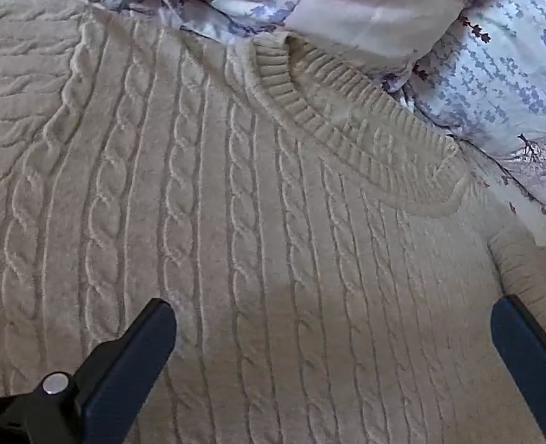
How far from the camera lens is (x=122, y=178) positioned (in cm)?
14.1

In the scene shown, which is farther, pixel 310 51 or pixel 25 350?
pixel 310 51

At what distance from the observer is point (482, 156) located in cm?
39.4

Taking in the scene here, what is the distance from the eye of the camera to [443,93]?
29.6 cm

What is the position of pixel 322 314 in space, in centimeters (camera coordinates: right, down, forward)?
(2.1, 4.1, 16.5)

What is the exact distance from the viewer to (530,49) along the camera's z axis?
25.3 cm

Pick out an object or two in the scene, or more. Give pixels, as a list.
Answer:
- beige cable-knit sweater [239,263]

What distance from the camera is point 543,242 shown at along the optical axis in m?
0.397

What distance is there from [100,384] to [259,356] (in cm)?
7.6

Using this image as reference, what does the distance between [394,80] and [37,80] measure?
0.792 ft

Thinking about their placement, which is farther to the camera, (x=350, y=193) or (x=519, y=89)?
(x=519, y=89)

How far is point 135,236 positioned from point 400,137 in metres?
0.214

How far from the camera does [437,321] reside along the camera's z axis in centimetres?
20.6

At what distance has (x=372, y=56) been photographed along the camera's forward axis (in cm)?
22.6

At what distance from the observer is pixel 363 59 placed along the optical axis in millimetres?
229

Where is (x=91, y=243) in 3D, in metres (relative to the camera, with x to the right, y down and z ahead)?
(-0.065, 0.008, 0.123)

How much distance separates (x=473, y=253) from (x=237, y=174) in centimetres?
19.8
